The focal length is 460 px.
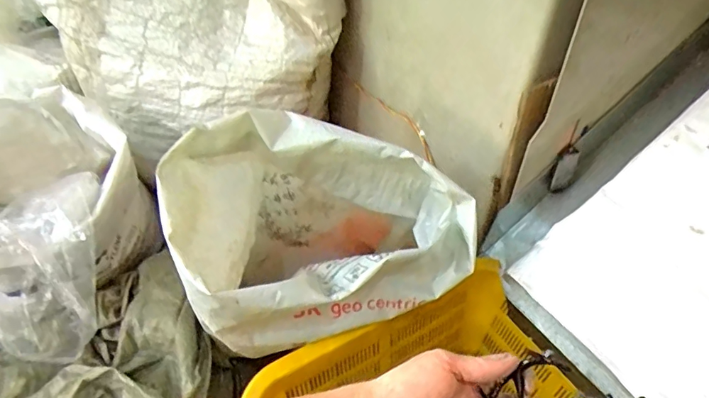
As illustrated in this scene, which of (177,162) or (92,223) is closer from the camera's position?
(177,162)

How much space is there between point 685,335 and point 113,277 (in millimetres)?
867

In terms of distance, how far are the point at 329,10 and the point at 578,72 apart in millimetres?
435

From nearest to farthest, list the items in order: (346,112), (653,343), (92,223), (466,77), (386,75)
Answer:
(653,343) < (92,223) < (466,77) < (386,75) < (346,112)

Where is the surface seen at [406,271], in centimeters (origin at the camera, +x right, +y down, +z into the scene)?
(6.6, 9.2, 58.9)

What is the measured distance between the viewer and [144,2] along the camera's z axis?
0.802 metres

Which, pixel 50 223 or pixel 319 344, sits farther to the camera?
pixel 50 223

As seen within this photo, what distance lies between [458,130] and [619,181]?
0.256 m

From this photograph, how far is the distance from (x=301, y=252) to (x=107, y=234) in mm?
339

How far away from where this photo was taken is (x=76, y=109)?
0.790m

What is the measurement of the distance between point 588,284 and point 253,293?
1.544ft

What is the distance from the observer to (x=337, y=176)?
0.675 metres

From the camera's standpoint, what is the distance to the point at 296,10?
79.9 cm

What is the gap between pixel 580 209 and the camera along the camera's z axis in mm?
697

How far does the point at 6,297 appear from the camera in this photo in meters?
0.688

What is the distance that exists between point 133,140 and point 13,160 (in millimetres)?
247

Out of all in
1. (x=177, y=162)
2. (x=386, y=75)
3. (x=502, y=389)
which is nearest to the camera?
(x=502, y=389)

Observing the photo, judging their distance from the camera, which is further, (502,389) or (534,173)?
(534,173)

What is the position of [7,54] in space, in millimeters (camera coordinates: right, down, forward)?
(-658, -274, 866)

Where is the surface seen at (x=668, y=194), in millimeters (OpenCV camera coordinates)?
(443, -7, 661)

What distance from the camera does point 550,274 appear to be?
2.214 feet

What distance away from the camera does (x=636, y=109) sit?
2.379 ft

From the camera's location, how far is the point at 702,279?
0.610m
